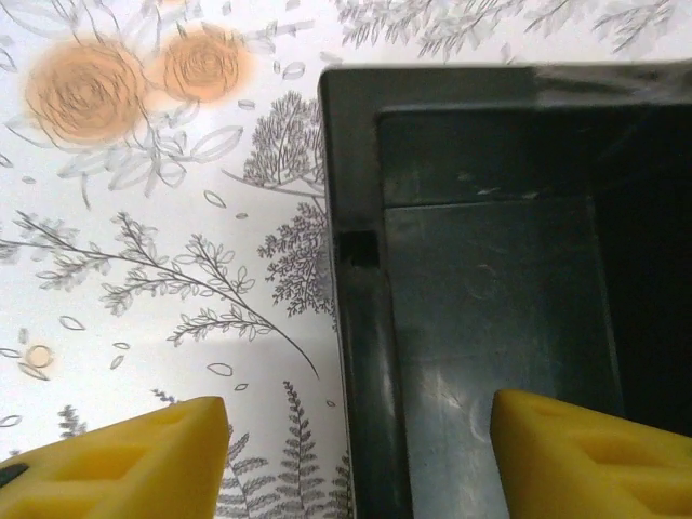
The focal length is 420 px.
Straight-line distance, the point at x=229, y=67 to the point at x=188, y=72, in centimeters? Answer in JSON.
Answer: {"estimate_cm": 1.5}
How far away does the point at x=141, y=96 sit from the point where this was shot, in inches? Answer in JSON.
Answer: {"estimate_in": 6.0}
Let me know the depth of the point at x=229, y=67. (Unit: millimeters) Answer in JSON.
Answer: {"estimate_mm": 156}
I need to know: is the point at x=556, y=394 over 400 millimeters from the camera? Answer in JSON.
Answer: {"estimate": false}
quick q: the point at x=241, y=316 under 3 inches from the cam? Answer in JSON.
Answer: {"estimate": false}
